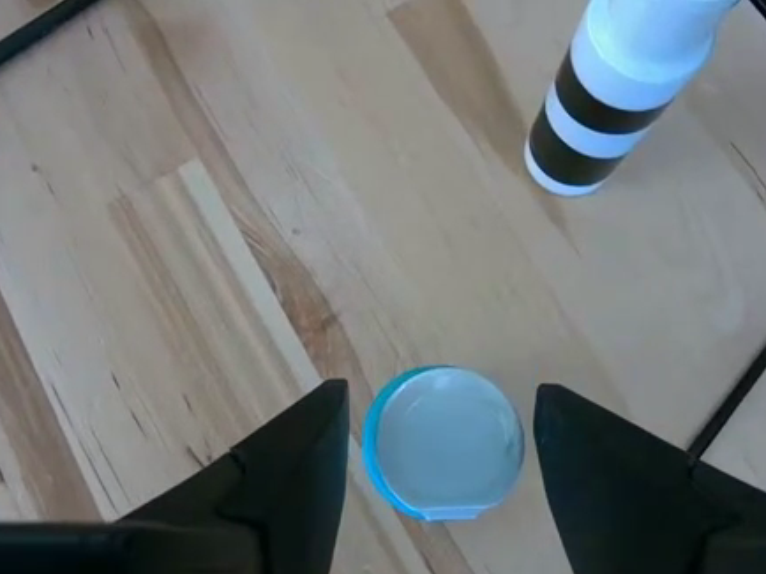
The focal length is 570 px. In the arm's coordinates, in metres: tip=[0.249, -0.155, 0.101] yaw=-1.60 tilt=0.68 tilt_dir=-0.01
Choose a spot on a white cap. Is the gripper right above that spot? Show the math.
White cap: at (440, 444)
Going straight down, the gripper lands at: (447, 419)
Error right in the picture ≈ -0.002 m
Error up in the picture ≈ -0.005 m
Picture right, in the arm's axes = (cos(yaw), sin(yaw)) = (cos(-1.60), sin(-1.60)) = (-0.029, -1.000)
Picture up, in the arm's axes = (-sin(yaw), cos(yaw)) = (1.000, -0.029)
Move = error right · picture right + error up · picture up = -0.002 · (-0.029, -1.000) + (-0.005) · (1.000, -0.029) = (-0.005, 0.002) m
New position = tip + move = (0.249, -0.155) + (-0.005, 0.002) = (0.244, -0.153) m
Length of the move = √((-0.005)² + 0.002²) = 0.005 m
Lined up (within 0.02 m)? 0.005 < 0.02, so yes
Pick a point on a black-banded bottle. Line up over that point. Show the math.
Black-banded bottle: at (613, 94)
Going straight down, the gripper lands at: (447, 419)
Error right in the picture ≈ 0.048 m
Error up in the picture ≈ 0.089 m
Picture right, in the arm's axes = (cos(yaw), sin(yaw)) = (cos(-1.60), sin(-1.60)) = (-0.029, -1.000)
Picture up, in the arm's axes = (-sin(yaw), cos(yaw)) = (1.000, -0.029)
Move = error right · picture right + error up · picture up = 0.048 · (-0.029, -1.000) + 0.089 · (1.000, -0.029) = (0.088, -0.051) m
New position = tip + move = (0.249, -0.155) + (0.088, -0.051) = (0.337, -0.206) m
Length of the move = √(0.088² + (-0.051)²) = 0.102 m
Lined up to begin with (within 0.02 m)? 0.102 ≥ 0.02, so no
